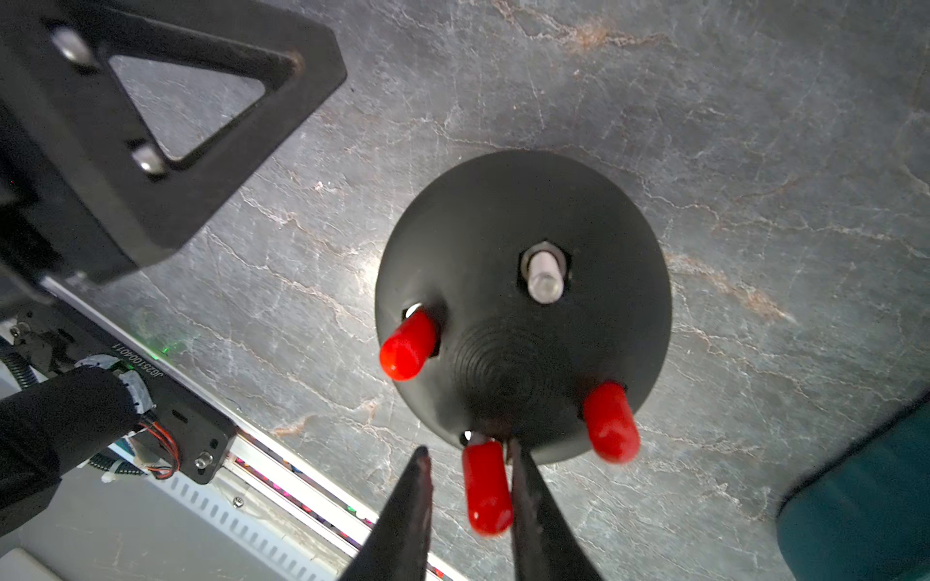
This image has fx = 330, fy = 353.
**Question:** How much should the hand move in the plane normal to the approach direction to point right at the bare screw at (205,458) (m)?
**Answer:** left: 0.222 meters, then down: 0.158 meters

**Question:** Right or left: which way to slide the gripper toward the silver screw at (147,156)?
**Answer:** left

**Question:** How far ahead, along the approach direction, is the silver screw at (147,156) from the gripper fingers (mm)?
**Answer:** 19 millimeters

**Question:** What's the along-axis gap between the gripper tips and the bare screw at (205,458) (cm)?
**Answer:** 11.9 centimeters

